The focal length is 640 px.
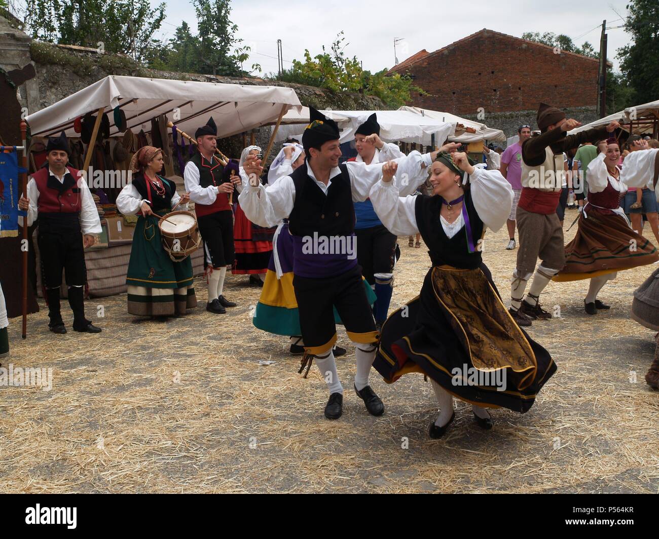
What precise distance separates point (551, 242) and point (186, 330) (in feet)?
12.1

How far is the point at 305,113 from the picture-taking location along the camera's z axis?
10.5m

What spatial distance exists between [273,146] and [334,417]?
34.0 ft

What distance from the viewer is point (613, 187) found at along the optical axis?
6348 mm

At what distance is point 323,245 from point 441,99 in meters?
32.7

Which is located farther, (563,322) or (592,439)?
(563,322)

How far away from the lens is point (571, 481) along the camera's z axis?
10.2 feet

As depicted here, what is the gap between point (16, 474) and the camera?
11.1 ft

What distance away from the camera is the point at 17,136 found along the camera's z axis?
23.2 feet

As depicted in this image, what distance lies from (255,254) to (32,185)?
288cm

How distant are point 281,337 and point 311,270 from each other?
237cm

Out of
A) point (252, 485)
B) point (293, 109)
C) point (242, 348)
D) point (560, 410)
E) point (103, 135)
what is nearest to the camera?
point (252, 485)

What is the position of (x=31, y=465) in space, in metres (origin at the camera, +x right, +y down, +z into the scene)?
(-1.62, 1.07, 3.48)

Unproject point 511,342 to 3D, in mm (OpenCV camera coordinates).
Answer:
(997, 398, 3506)

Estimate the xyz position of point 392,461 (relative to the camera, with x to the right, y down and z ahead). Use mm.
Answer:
(331, 1018, 3391)

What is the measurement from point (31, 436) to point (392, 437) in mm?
2175

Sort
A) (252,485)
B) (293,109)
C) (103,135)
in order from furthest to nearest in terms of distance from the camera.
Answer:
1. (293,109)
2. (103,135)
3. (252,485)

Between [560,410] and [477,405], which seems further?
[560,410]

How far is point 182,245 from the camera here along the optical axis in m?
6.72

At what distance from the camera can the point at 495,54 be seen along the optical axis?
33.9 meters

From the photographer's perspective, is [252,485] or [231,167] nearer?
[252,485]

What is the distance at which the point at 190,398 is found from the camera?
4.49 m

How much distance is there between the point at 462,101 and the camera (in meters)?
34.7
